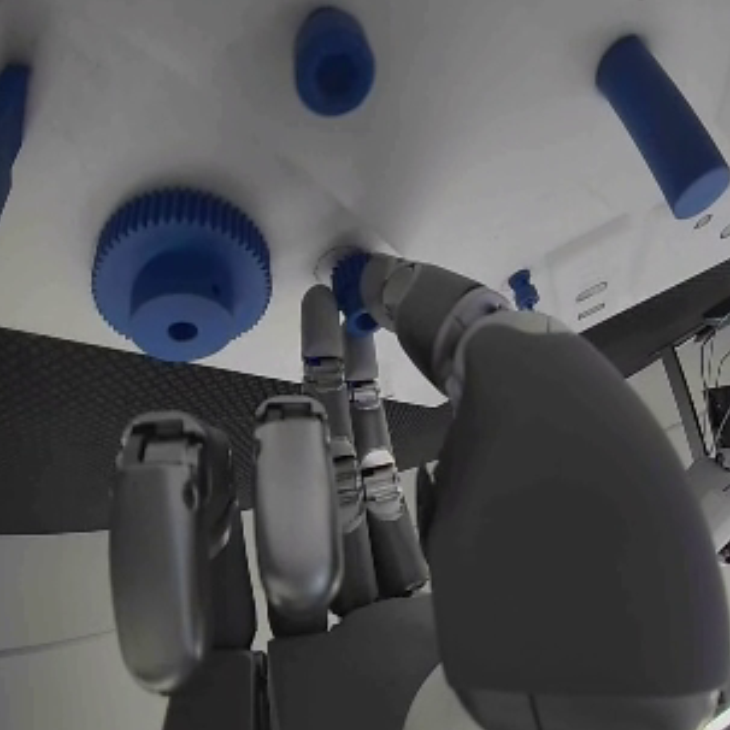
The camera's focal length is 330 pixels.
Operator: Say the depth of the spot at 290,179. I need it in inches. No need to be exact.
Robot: 4 inches.
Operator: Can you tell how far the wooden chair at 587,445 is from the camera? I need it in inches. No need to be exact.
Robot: I can't answer that: there isn't a wooden chair in the photo.
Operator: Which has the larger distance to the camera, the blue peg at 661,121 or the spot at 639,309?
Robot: The spot at 639,309 is the more distant one.
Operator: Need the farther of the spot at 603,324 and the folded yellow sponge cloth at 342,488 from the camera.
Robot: I can't tell, because I don't see any folded yellow sponge cloth.
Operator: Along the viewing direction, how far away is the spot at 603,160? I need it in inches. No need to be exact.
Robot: Close to 4 inches.
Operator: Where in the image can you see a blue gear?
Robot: 184,266
